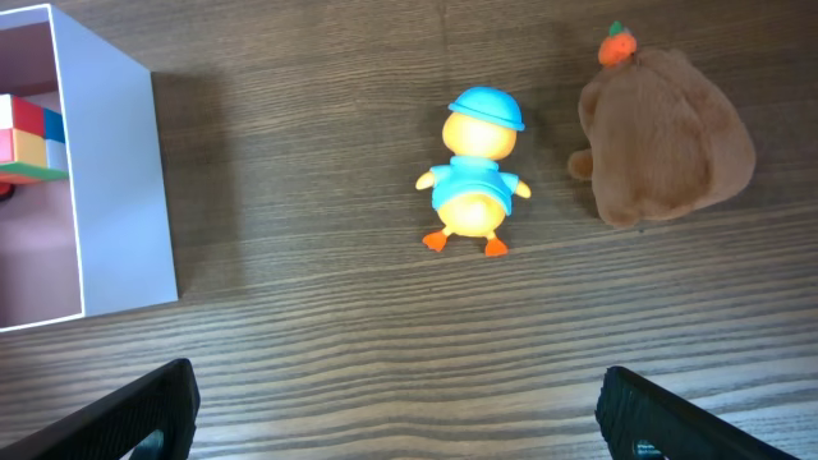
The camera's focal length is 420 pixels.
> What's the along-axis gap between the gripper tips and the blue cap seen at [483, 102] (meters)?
Approximately 0.211 m.
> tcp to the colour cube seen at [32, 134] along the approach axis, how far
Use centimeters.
Approximately 22.5 cm.
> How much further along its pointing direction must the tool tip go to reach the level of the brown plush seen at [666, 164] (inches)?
Approximately 6.4 in.
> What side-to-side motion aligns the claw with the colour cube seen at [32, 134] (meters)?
Left: 0.271 m.
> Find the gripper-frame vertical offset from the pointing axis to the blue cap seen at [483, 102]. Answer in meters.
Up: 0.033 m.
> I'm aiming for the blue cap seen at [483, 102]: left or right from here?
Right.
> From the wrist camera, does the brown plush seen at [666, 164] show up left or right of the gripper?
Right.
